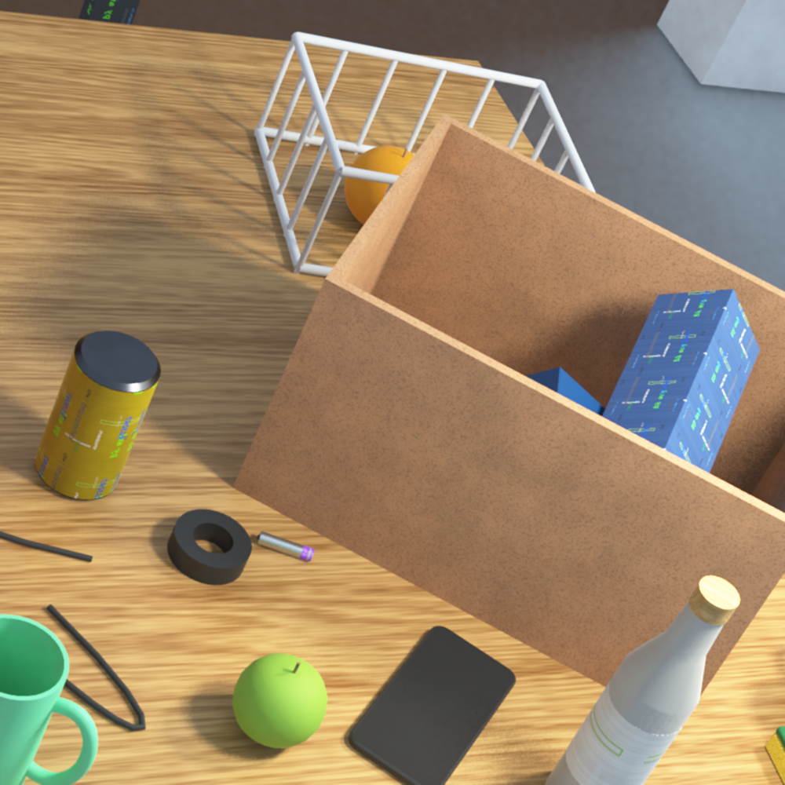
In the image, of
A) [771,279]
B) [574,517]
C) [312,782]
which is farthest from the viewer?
[771,279]

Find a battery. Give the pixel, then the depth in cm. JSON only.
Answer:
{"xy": [285, 545], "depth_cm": 168.6}

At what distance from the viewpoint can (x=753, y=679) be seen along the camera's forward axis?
1.78 m

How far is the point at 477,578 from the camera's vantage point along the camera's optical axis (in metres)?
1.70

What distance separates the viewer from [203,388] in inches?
71.12

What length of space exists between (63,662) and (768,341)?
29.00 inches

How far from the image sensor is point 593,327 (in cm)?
188.9

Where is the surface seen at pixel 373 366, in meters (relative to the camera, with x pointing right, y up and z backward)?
(-0.014, 0.020, -1.624)

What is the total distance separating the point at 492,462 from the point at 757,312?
1.072 ft

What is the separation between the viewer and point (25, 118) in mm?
2002

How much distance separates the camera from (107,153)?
2008 mm

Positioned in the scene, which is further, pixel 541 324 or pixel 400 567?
pixel 541 324

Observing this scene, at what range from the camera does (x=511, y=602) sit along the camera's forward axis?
1698 mm

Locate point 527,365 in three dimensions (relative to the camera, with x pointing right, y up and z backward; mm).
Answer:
(120, 24, -1931)

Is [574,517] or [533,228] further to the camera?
[533,228]

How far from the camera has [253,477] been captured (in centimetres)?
171.5

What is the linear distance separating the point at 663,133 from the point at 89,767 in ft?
10.50

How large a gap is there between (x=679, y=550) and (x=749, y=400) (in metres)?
0.29

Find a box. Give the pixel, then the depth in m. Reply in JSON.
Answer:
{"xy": [686, 374], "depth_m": 1.691}
